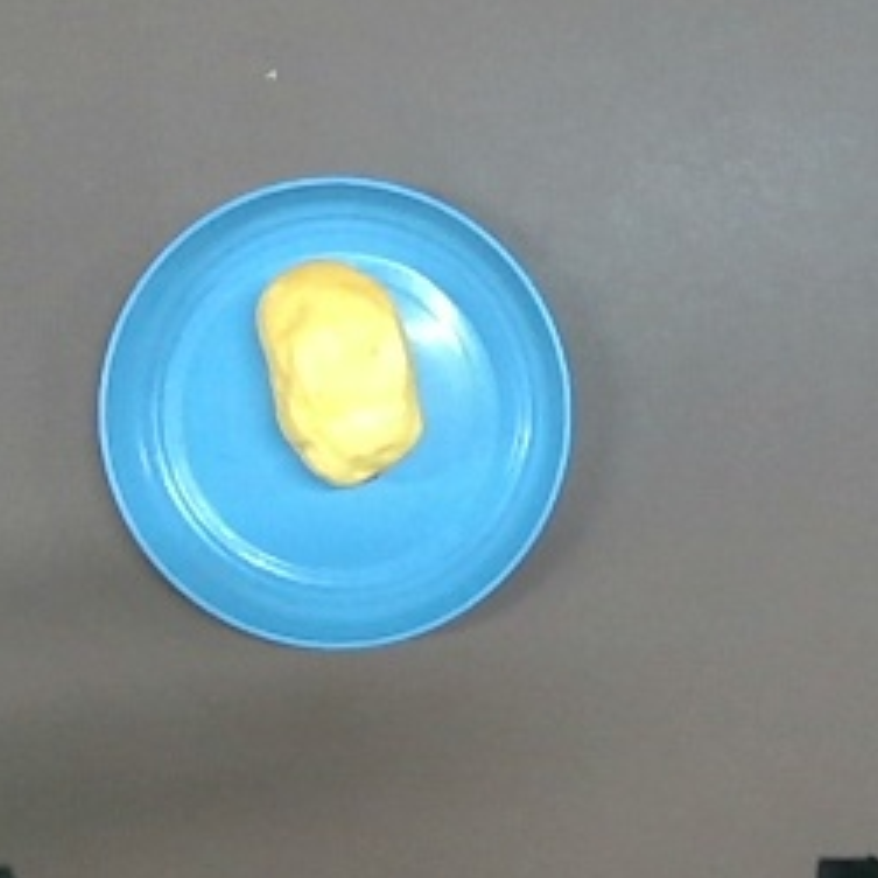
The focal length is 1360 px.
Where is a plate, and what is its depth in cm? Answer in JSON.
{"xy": [316, 564], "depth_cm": 58.2}
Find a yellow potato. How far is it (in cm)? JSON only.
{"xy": [341, 369], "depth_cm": 53.3}
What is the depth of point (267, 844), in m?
0.594
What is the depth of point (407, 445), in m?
0.551
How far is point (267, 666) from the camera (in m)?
0.592
